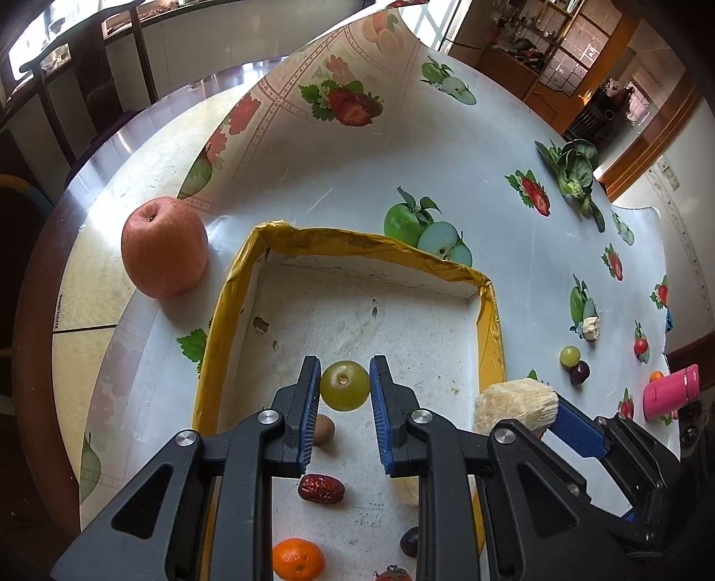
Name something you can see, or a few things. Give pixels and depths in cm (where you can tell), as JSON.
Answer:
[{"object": "red date", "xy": [322, 488], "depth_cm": 13.8}, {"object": "yellow-rimmed tray", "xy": [358, 245], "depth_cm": 18.9}, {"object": "green grape", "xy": [345, 391], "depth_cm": 11.5}, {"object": "mandarin", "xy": [297, 559]}, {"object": "red apple", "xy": [164, 247], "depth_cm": 14.6}, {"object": "pink bottle", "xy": [670, 391]}]

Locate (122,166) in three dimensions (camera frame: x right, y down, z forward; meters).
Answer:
(-0.311, -0.178, 0.262)

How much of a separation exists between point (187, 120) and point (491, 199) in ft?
1.438

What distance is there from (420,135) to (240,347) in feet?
0.890

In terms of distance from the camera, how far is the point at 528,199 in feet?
0.887

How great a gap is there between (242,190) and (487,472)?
25.3cm

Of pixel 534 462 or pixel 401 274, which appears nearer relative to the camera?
pixel 534 462

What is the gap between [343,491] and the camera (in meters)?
0.142

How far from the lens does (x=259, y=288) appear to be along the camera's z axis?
19.4cm

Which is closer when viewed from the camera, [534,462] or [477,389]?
[534,462]

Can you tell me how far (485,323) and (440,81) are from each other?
1.084ft

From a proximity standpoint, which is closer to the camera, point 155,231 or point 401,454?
point 401,454

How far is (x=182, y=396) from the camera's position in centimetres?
16.2

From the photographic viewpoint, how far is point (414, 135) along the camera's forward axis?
0.837ft

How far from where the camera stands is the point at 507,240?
0.251 meters

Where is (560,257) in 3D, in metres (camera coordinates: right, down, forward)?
(0.273, -0.046, 0.265)

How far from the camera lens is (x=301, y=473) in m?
0.068

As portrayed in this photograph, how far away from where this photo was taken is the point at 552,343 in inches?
9.25
